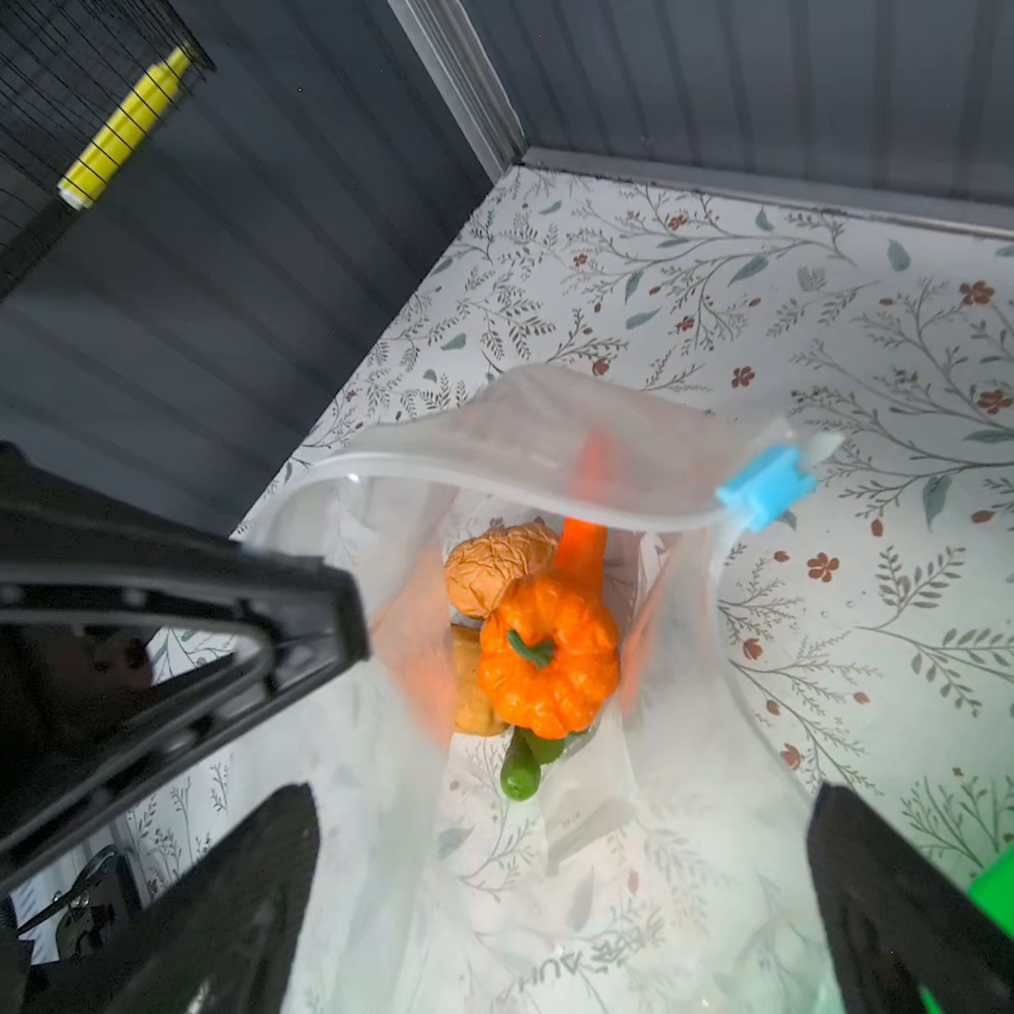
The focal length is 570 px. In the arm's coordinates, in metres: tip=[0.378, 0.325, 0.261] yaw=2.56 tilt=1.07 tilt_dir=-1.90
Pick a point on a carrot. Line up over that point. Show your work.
Carrot: at (584, 543)
Spot straight below the gripper: (758, 846)
Gap right in the picture ≈ -0.068 m
Gap up in the picture ≈ 0.148 m
Picture right, in the arm's axes = (cos(yaw), sin(yaw)) = (cos(2.56), sin(2.56)) = (-0.836, 0.549)
Picture up, in the arm's axes = (-sin(yaw), cos(yaw)) = (-0.549, -0.836)
Move = gap right × picture right + gap up × picture up = -0.068 × (-0.836, 0.549) + 0.148 × (-0.549, -0.836) = (-0.024, -0.161) m
Target = tip + move = (0.378, 0.325) + (-0.024, -0.161) = (0.354, 0.164) m
Distance to move = √((-0.024)² + (-0.161)²) = 0.163 m
Already lined up (within 0.02 m)? 0.163 ≥ 0.02, so no
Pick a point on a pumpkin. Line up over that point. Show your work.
Pumpkin: at (548, 653)
Spot straight below the gripper: (758, 846)
Gap right in the picture ≈ -0.078 m
Gap up in the picture ≈ 0.079 m
Picture right, in the arm's axes = (cos(yaw), sin(yaw)) = (cos(2.56), sin(2.56)) = (-0.836, 0.549)
Picture up, in the arm's axes = (-sin(yaw), cos(yaw)) = (-0.549, -0.836)
Move = gap right × picture right + gap up × picture up = -0.078 × (-0.836, 0.549) + 0.079 × (-0.549, -0.836) = (0.022, -0.109) m
Target = tip + move = (0.378, 0.325) + (0.022, -0.109) = (0.400, 0.216) m
Distance to move = √(0.022² + (-0.109)²) = 0.111 m
Already lined up (within 0.02 m)? 0.111 ≥ 0.02, so no
